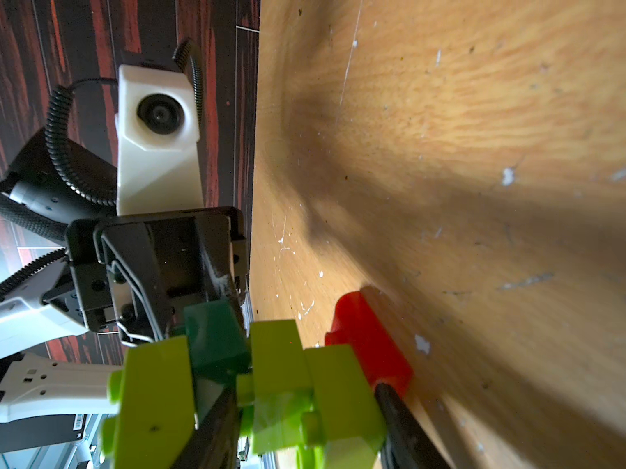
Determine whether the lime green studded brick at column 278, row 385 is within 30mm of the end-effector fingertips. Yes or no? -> Yes
